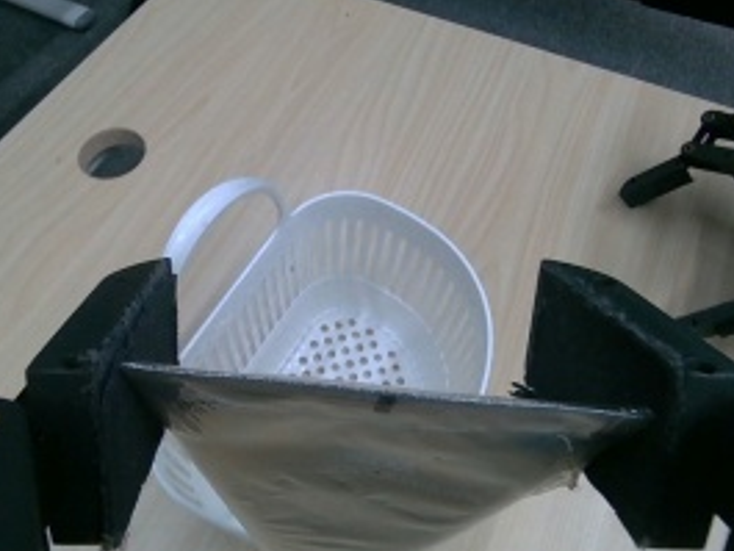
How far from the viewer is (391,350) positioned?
1.160 feet

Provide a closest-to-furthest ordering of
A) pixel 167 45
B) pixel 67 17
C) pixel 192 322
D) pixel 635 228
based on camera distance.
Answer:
pixel 192 322 → pixel 635 228 → pixel 167 45 → pixel 67 17

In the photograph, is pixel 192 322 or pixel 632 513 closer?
pixel 632 513

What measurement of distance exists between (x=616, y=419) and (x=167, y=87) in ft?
1.486

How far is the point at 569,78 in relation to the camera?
48.3cm

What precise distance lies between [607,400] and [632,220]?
1.197ft

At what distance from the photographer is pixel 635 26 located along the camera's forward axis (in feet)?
4.689

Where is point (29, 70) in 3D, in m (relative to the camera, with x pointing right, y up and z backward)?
(-0.801, 0.486, -1.330)

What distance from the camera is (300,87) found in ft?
1.514

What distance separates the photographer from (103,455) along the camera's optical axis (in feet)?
0.225

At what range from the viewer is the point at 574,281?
0.098m

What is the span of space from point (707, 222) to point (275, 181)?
290mm

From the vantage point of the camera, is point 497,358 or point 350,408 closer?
point 350,408

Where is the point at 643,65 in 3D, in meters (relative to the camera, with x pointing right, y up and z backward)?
(0.597, 0.460, -1.364)

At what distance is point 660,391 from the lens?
2.97 inches

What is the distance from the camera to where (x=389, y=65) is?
480mm

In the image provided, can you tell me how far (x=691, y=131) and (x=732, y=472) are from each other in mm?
455

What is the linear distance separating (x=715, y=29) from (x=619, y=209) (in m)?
1.293

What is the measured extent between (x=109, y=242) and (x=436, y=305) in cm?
21.9

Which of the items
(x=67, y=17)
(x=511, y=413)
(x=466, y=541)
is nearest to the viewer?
(x=511, y=413)

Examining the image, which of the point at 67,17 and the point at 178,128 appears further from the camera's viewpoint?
the point at 67,17

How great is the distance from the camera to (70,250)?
375 millimetres

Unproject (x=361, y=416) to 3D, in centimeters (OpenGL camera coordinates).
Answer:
(-0.1, -1.7, -7.4)
